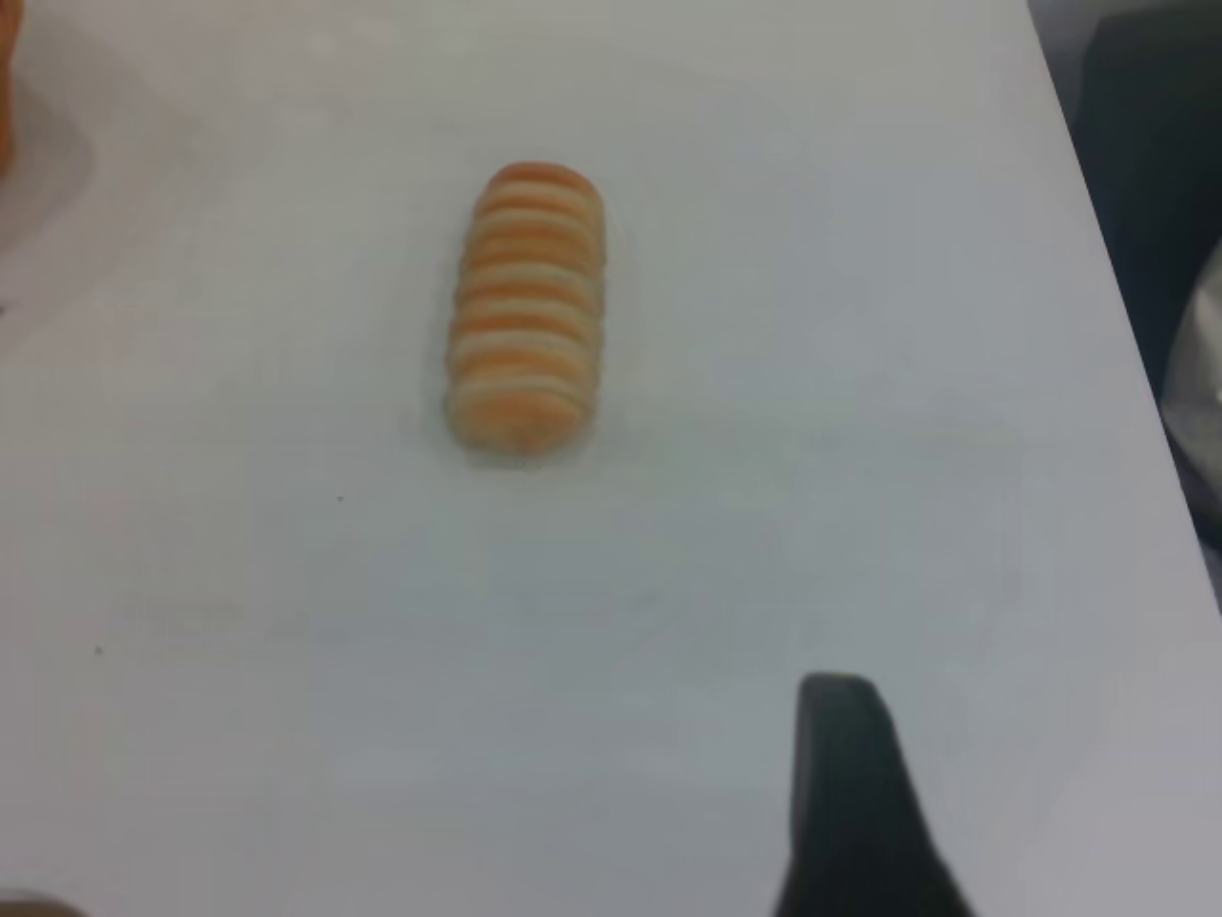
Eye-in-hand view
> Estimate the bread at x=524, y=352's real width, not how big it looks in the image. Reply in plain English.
Roughly 61 mm.
